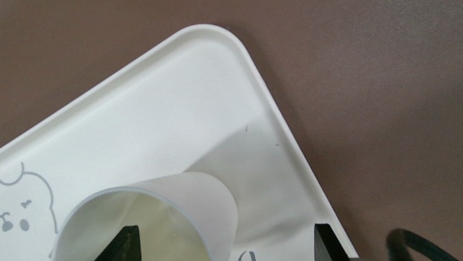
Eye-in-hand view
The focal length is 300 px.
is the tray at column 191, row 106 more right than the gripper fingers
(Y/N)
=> N
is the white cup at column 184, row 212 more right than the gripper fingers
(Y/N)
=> N
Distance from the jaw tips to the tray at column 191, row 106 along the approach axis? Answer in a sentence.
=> Only counting the approach direction, the tray at column 191, row 106 is forward of the fingertip plane by 1.8 in.
